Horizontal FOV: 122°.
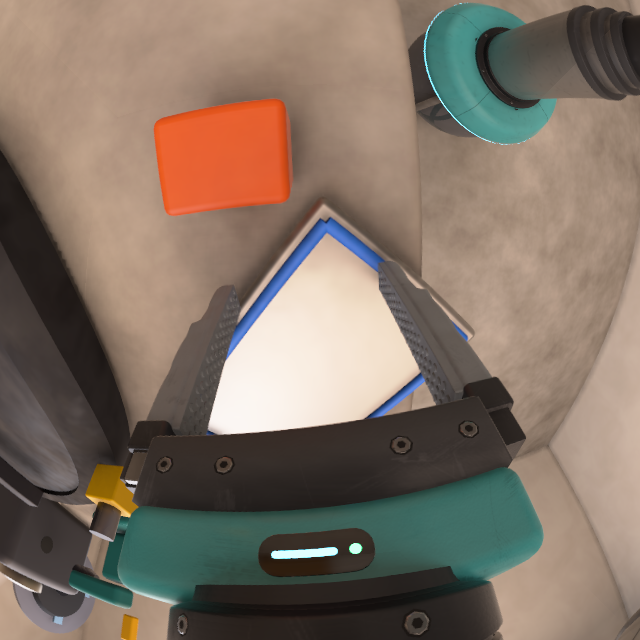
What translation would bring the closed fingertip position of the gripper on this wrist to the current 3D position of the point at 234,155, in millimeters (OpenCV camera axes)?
(-23, -38, -76)

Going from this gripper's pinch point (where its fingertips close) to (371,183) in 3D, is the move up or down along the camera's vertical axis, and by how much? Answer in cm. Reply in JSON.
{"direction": "up", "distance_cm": 5.7}

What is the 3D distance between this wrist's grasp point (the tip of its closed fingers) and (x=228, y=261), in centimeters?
5.1

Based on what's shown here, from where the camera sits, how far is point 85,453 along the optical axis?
0.183m

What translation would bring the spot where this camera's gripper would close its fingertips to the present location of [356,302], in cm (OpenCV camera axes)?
(2.9, 0.9, 1.4)

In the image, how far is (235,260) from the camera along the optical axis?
173mm

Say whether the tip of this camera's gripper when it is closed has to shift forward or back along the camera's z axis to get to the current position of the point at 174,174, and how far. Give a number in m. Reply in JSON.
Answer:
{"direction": "back", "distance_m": 0.075}

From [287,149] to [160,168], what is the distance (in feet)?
0.156

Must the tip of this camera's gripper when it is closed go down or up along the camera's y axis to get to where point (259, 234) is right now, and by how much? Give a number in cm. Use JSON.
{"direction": "up", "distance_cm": 3.0}

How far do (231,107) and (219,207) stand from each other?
0.037 m

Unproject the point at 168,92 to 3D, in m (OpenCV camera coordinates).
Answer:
(-0.083, -0.124, 0.116)

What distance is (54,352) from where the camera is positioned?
0.141 metres

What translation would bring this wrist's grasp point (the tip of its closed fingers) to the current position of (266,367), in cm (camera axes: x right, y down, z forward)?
(-3.0, 5.2, 3.6)

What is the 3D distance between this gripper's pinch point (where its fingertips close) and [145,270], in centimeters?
10.7

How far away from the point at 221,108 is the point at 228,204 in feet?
0.118

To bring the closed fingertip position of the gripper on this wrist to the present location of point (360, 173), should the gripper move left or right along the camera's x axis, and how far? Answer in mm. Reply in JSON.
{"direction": "right", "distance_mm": 30}

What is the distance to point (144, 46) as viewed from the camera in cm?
9.6

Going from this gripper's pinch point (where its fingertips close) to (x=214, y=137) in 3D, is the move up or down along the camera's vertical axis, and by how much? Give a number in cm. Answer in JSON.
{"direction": "up", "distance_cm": 4.4}

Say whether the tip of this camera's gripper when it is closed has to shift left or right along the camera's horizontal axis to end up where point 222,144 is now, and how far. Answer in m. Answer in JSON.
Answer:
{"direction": "left", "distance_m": 0.027}

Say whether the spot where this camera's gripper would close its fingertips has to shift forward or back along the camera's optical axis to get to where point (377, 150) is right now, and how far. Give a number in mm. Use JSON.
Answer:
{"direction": "back", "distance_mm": 23}
